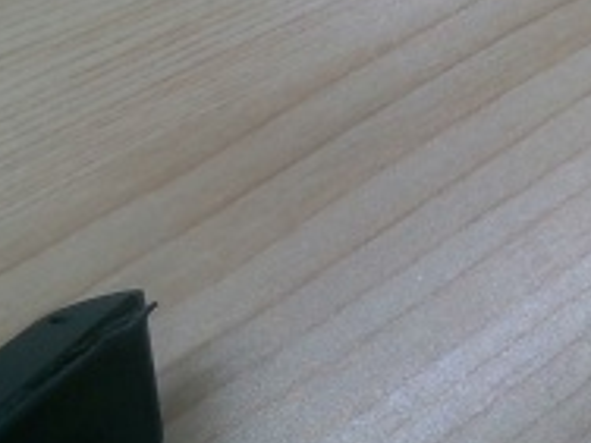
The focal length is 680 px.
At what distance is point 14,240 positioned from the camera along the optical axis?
0.121 metres

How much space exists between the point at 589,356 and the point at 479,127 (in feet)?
0.148

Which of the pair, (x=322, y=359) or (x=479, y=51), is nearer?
(x=322, y=359)

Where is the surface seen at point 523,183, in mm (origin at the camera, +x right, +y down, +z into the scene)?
(38, -6, 111)

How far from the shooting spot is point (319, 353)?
4.01 inches

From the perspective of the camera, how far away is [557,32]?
12.7cm

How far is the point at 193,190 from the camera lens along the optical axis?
12.1 cm

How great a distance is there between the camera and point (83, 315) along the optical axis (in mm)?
83

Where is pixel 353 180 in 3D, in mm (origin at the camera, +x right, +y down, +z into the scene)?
(10, -7, 117)

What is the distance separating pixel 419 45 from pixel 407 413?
2.78 inches

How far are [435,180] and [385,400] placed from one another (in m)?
0.039

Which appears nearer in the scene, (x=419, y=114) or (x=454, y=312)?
(x=454, y=312)

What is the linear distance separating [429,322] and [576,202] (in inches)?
1.28

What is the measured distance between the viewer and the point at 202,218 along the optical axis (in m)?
0.118

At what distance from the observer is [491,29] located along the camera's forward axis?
13.0cm

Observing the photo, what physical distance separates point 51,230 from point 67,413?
0.178 ft

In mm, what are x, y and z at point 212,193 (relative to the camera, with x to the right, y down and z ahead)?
(-13, -5, 120)

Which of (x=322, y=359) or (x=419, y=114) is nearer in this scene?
(x=322, y=359)

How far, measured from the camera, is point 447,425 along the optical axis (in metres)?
0.093

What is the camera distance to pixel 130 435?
83mm
